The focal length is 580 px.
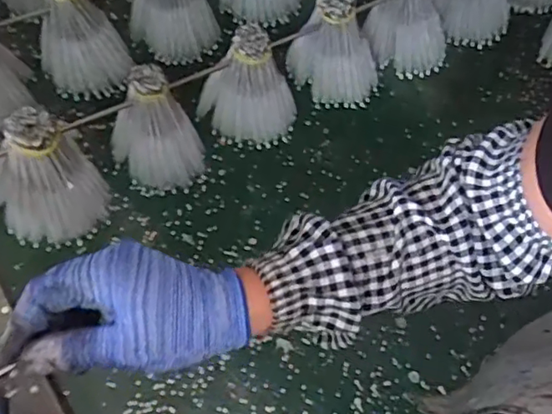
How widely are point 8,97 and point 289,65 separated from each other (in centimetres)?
27.0

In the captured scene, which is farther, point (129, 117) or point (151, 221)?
point (151, 221)

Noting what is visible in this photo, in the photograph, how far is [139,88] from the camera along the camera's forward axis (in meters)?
0.472

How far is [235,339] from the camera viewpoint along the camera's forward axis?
37.3cm

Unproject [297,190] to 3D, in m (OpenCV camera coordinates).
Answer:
(0.033, -0.024, 0.862)

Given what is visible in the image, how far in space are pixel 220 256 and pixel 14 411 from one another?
0.459m

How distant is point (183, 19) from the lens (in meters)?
0.597

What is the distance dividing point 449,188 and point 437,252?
47mm

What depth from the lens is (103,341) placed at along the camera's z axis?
35.4cm

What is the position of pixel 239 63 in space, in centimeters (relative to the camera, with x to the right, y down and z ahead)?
(-3.2, -12.5, 50.6)

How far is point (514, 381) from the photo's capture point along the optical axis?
38.1cm

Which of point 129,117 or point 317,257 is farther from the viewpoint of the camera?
point 129,117

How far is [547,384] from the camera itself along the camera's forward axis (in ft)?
1.163

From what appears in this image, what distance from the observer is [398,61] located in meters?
0.613

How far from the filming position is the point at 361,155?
900 millimetres

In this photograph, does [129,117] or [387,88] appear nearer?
[129,117]

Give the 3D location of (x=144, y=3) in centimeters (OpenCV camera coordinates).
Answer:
(-13.4, -20.9, 60.1)

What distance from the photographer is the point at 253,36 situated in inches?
19.81

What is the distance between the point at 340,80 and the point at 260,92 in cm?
9.7

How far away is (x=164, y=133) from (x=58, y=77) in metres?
0.154

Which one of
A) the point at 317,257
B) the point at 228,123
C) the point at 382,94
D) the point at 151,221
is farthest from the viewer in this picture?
the point at 382,94

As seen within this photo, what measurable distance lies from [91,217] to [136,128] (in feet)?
0.277

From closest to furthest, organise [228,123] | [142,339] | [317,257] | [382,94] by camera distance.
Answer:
[142,339] → [317,257] → [228,123] → [382,94]
